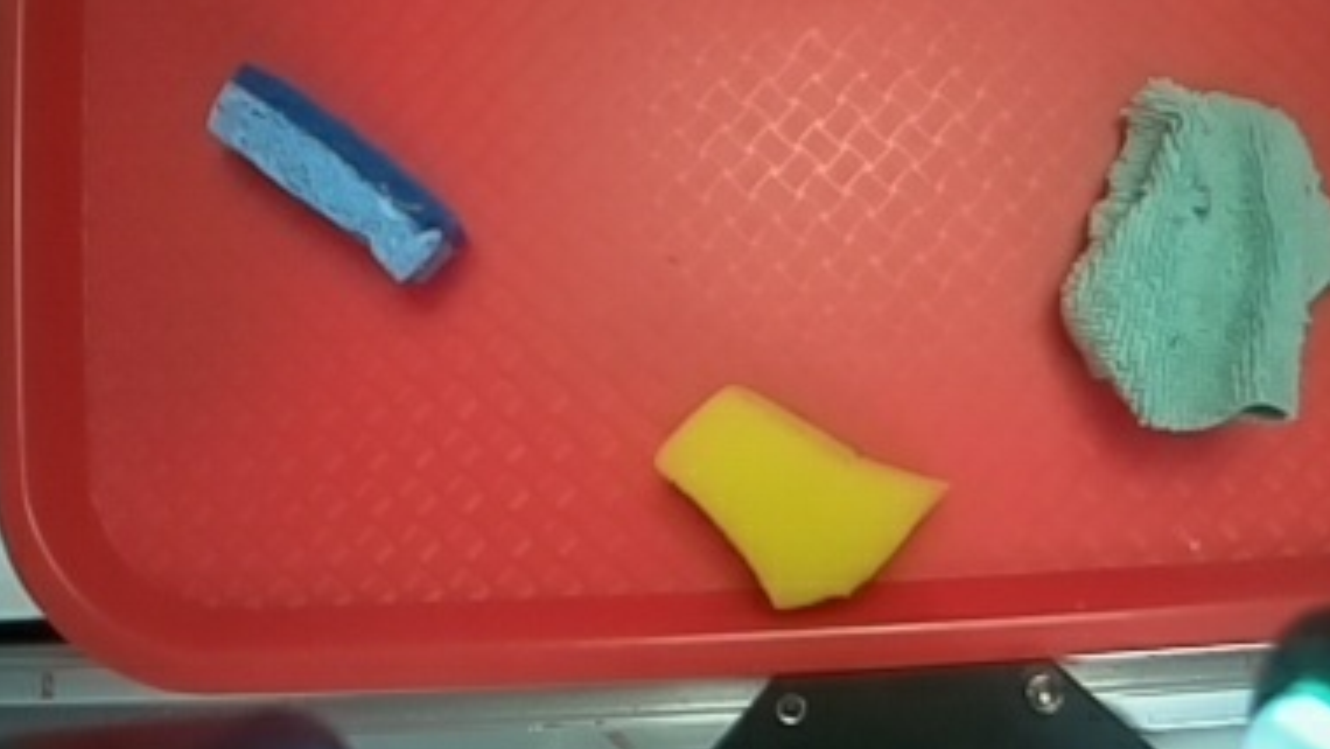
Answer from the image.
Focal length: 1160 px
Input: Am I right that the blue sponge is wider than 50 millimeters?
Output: Nope
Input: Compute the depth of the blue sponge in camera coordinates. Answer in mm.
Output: 267 millimeters
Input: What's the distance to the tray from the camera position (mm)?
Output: 273 millimeters
